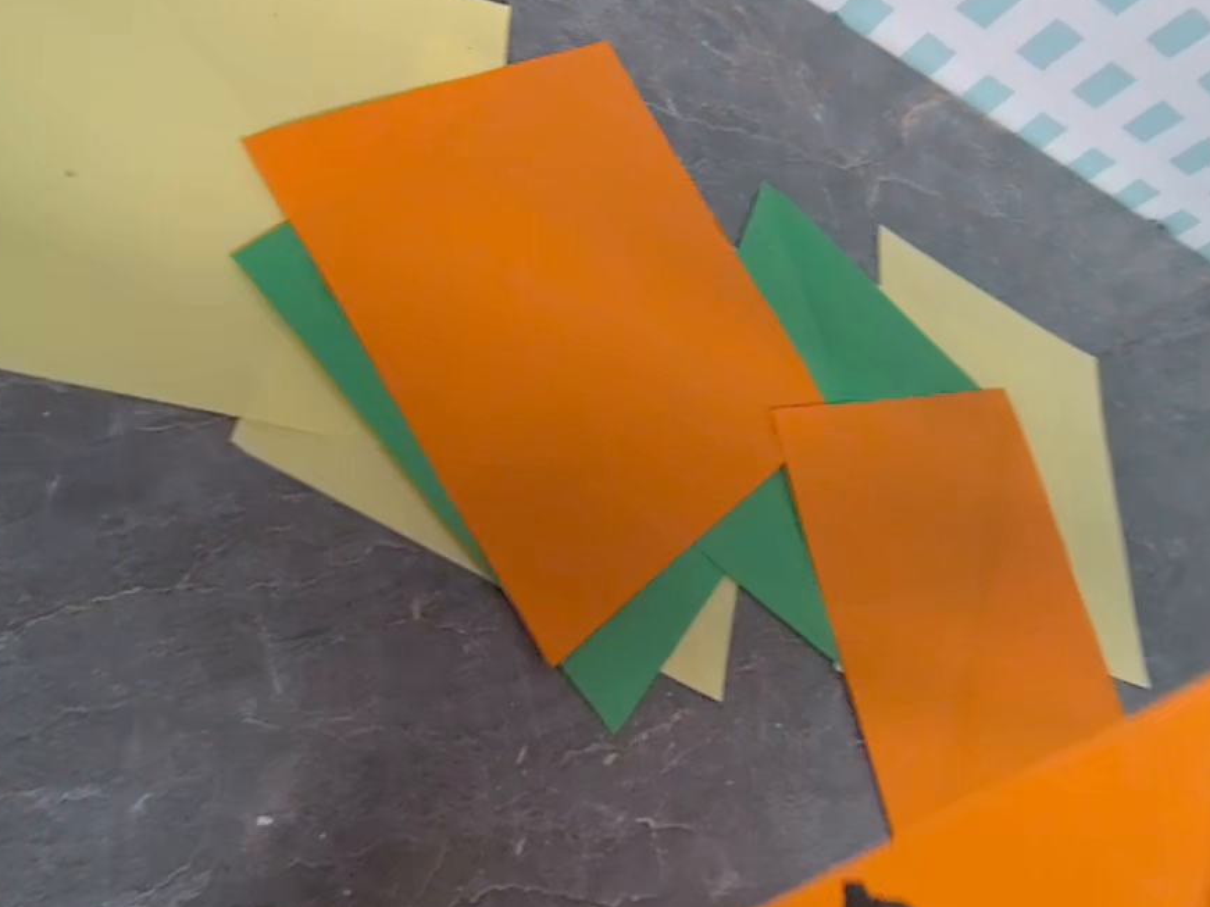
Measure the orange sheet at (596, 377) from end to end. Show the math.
Real size ≈ 19.0 cm
Endpoints: (427, 89), (693, 543)
Size in pixels = sqrt((693 - 427)^2 + (543 - 89)^2) = 526 px
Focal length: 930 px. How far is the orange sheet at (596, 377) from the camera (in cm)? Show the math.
Distance = focal length * real size / size in pixels = 930 * 19.0 / 526 = 33.6 cm
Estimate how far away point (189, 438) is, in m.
0.266
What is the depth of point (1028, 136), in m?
0.669
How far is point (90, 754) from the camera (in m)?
0.229
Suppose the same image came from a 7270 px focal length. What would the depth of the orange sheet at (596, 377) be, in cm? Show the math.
Distance = focal length * real size / size in pixels = 7270 * 19.0 / 526 = 262.6 cm
